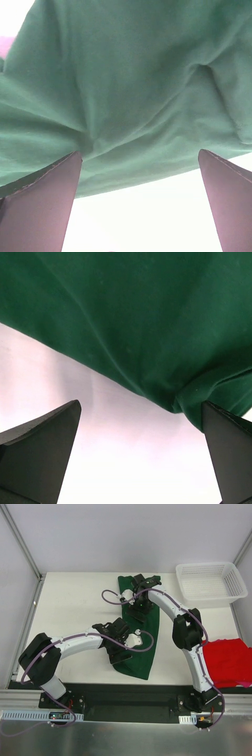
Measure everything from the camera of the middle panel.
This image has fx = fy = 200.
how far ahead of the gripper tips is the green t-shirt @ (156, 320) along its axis About 0.03 m
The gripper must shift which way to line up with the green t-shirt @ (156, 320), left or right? Right
